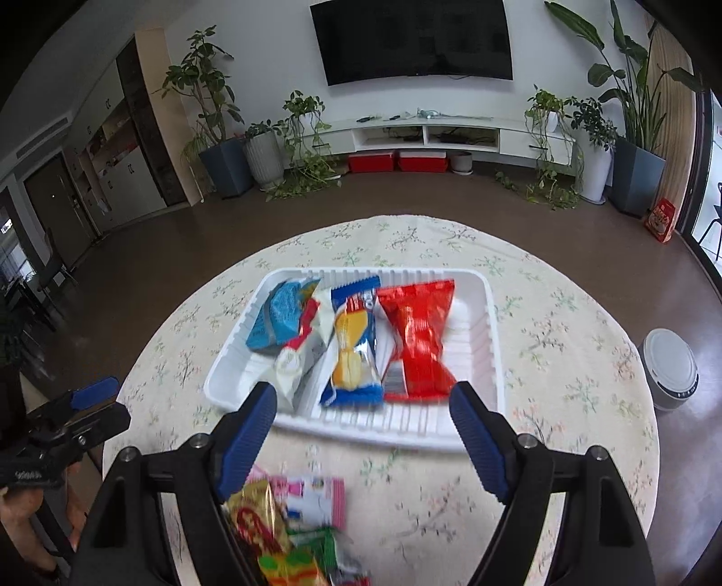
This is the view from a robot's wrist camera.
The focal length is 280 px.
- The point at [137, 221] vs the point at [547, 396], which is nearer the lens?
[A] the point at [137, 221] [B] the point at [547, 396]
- B
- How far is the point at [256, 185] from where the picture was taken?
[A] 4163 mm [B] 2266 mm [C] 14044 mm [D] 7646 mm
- B
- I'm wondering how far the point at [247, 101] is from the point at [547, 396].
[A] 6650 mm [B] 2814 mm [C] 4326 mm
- B
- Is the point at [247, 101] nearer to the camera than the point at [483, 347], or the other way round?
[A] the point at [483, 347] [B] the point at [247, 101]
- A
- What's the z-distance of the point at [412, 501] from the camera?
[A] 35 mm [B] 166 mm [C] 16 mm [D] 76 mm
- B
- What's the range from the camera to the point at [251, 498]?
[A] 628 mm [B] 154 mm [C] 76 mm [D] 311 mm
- B
